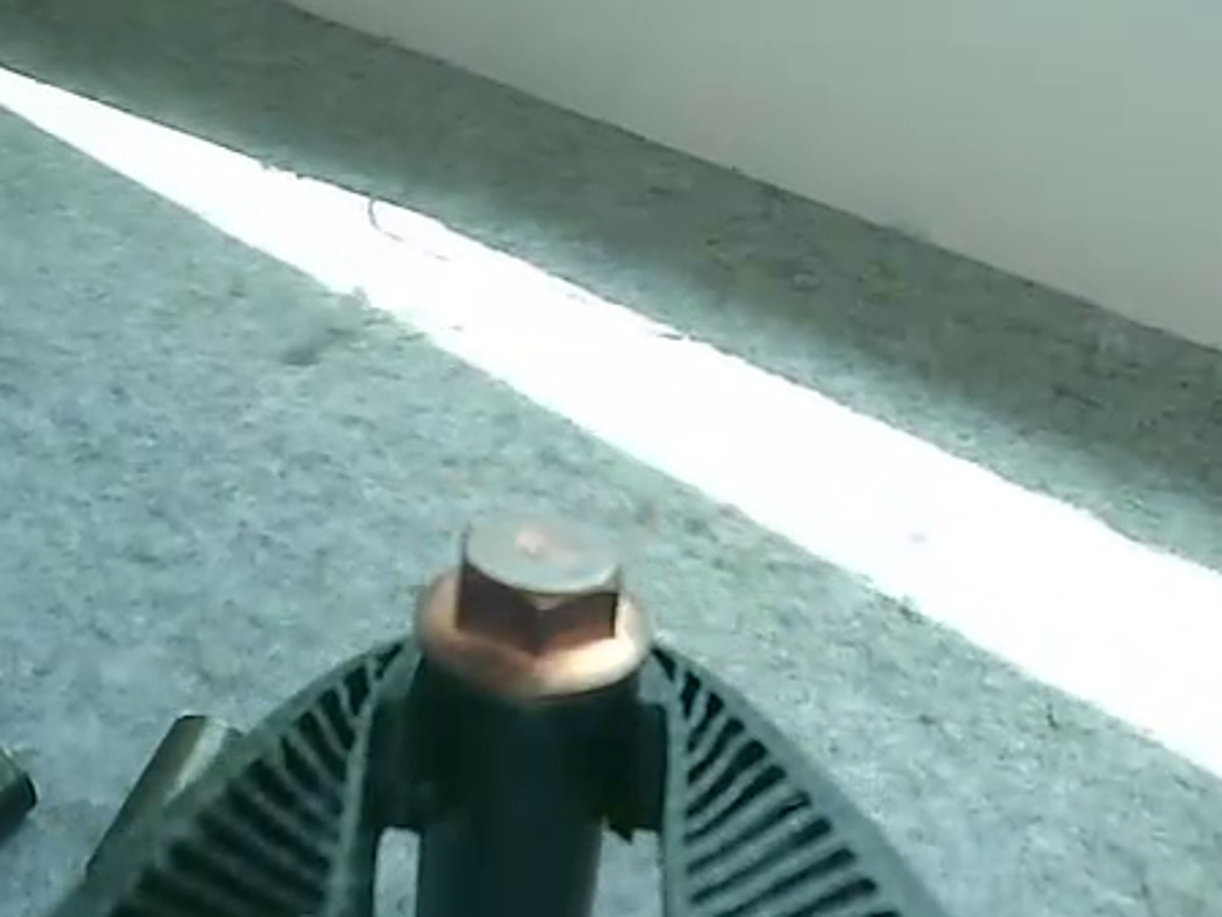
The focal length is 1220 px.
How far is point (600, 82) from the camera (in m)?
0.542
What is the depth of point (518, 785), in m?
0.108
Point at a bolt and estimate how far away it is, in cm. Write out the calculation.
Location: (537, 589)
Edges: (457, 581), (617, 593)
Span in the image = sqrt((617 - 457)**2 + (593 - 581)**2) = 160 px
Physical span ~ 1.4 cm
Depth = focal length * physical span / span in the image = 1220 * 1.4 / 160 = 10.7 cm
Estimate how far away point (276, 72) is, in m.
0.551
